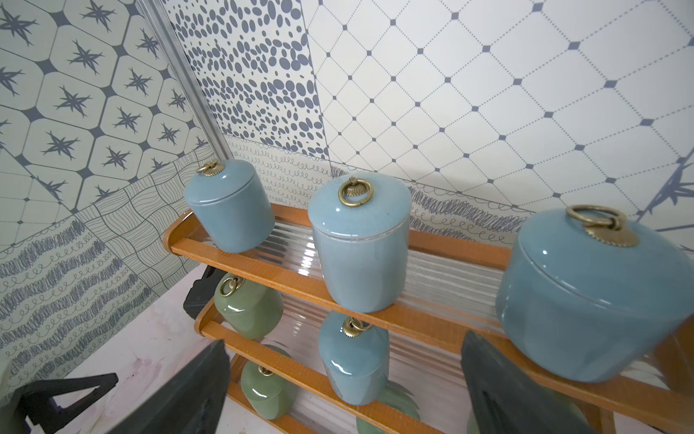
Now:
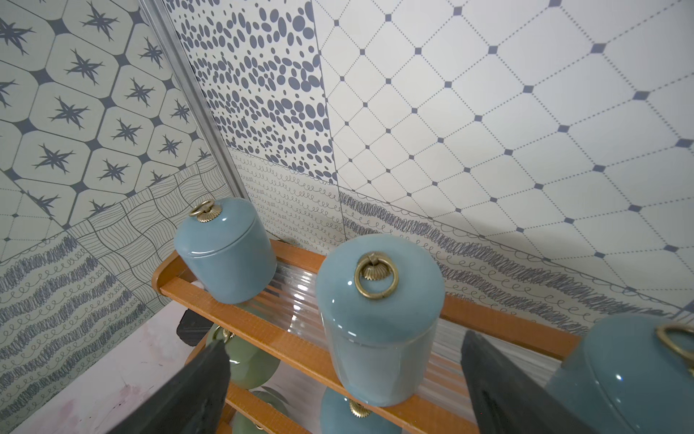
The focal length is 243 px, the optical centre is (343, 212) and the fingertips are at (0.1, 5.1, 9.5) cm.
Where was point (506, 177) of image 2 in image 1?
[475, 133]
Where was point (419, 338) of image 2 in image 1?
[392, 234]
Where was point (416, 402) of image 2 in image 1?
[396, 308]
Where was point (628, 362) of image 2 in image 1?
[551, 240]
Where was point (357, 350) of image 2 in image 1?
[340, 249]
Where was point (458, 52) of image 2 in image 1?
[427, 20]
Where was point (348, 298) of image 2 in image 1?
[334, 209]
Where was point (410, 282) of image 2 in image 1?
[382, 194]
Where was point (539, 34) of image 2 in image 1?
out of view
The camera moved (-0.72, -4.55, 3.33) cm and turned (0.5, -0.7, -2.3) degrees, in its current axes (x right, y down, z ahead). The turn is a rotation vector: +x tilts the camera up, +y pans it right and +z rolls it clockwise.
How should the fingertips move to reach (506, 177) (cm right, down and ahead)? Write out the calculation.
Match in image 1: (475, 133)
Lens distortion: small, but non-square pixels can throw off triangulation
Depth by eye ≈ 25.8 cm
Right of the camera ≈ 17.4 cm
Down from the camera ≈ -3.4 cm
From the fingertips = (right, down, depth) − fingertips = (17.4, -3.4, 25.8) − (0.1, 5.1, 9.5) = (17.3, -8.5, 16.3) cm
Between the fingers? no
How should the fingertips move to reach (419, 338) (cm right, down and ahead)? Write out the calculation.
Match in image 1: (392, 234)
Lens distortion: small
With the camera's turn undone = (392, 234) rotated by (-0.5, 0.7, 2.3) degrees = (394, 238)
Parallax in y = 238 − 338 = -100 px
Pixels from centre = 238 − 212 = 26 px
Depth = (focal length × move down − pixels from centre × move ahead) / parallax = (243 × (-4.55) − 26 × 3.33) / (-100) = (-1105.65 − 86.58) / (-100) = -1192.23 / (-100) = 11.9 cm
Right of the camera ≈ 3.8 cm
Down from the camera ≈ 5.8 cm
From the fingertips = (right, down, depth) − fingertips = (3.8, 5.8, 11.9) − (0.1, 5.1, 9.5) = (3.7, 0.7, 2.4) cm
Between the fingers? no
